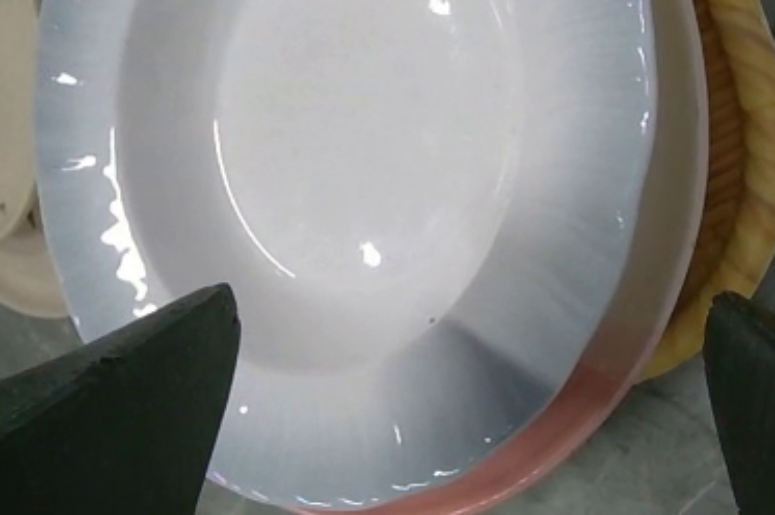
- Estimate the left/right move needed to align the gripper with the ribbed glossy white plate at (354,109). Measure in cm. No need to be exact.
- Approximately 3 cm to the left.
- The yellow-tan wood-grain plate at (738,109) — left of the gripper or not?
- Nope
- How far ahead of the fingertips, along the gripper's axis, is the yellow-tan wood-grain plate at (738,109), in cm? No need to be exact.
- 5 cm forward.
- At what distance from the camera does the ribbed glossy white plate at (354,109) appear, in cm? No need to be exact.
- Looks like 22 cm.
